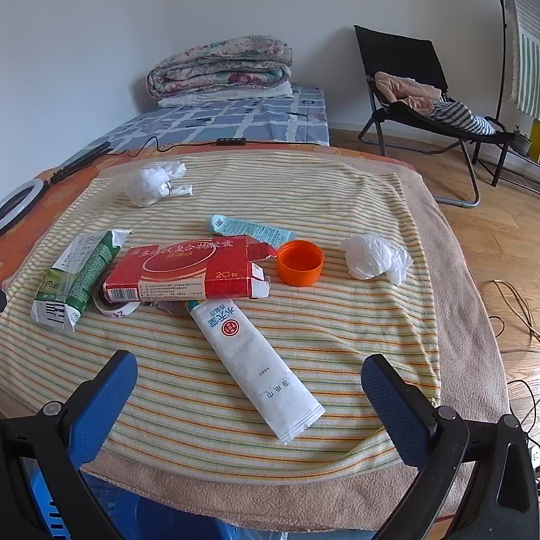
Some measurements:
the long white wrapper, width
(in m) Number only. 0.037
Any idea how far the striped towel at pixel (x=187, y=419) is from the long white wrapper at pixel (x=280, y=397)? (in m) Number only. 0.073
Tell me: the orange cup or the striped towel at pixel (x=187, y=419), which is nearer the camera? striped towel
At what distance from the camera does the long white wrapper appear? (in m) Number only. 0.178
